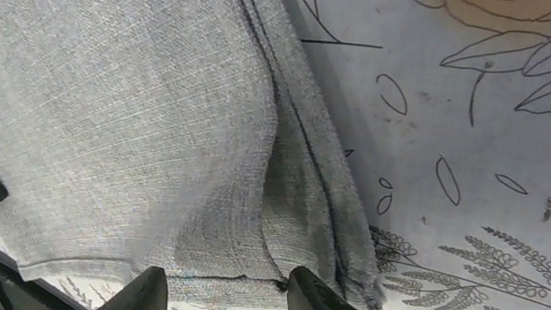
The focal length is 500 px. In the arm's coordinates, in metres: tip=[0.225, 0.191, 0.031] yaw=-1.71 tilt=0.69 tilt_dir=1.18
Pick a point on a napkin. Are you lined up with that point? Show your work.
Napkin: at (106, 105)
Spot straight below the gripper: (266, 238)
Offset right in the image ≈ -0.078 m
Offset up in the image ≈ 0.020 m
Image right, in the arm's axes = (cos(yaw), sin(yaw)) = (cos(-1.71), sin(-1.71)) = (-0.139, -0.990)
Image up, in the arm's axes = (-sin(yaw), cos(yaw)) = (0.990, -0.139)
Move = offset right · image right + offset up · image up = -0.078 · (-0.139, -0.990) + 0.020 · (0.990, -0.139) = (0.031, 0.074) m
Target = tip + move = (0.225, 0.191) + (0.031, 0.074) = (0.256, 0.265) m
Distance to move = √(0.031² + 0.074²) = 0.080 m
Lined up (within 0.02 m)? 0.080 ≥ 0.02, so no
